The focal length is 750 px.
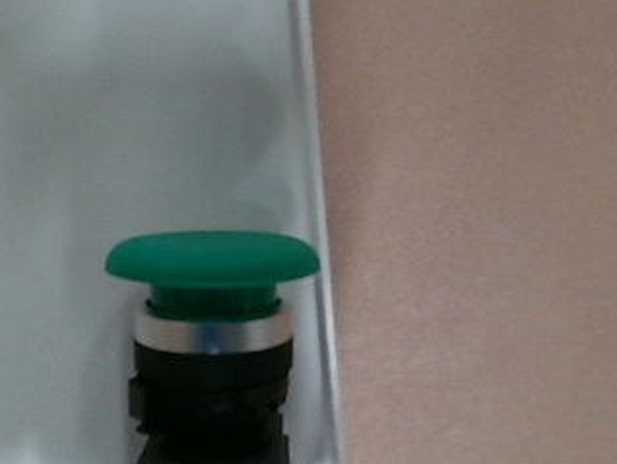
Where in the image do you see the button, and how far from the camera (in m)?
[210, 371], 0.124 m

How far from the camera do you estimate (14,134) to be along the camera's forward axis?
16.2cm

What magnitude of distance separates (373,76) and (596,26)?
0.071 m

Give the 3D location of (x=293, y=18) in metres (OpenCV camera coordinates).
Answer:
(-0.003, -0.046, 0.167)

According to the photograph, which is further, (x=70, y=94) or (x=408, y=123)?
(x=408, y=123)

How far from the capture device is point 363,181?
23.9cm

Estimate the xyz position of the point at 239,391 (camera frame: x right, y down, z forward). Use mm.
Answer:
(-12, 27, 125)

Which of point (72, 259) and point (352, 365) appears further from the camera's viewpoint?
point (352, 365)

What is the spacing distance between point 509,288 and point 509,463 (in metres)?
0.060

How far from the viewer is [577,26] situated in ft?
0.783

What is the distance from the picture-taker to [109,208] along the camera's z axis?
6.48 inches

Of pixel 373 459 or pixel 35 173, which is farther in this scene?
pixel 373 459

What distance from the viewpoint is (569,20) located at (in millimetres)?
238

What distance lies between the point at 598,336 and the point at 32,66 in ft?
0.627

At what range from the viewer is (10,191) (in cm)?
16.3

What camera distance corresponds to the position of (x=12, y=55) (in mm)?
161

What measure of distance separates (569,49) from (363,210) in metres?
0.080

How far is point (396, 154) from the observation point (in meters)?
0.239
